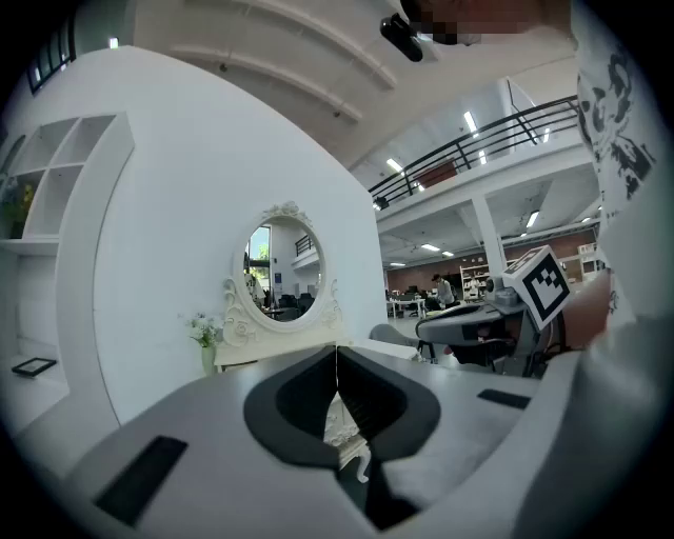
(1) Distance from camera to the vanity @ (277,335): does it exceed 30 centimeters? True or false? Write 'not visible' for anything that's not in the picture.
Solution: true
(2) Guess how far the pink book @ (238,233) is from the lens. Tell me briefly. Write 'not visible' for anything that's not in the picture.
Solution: not visible
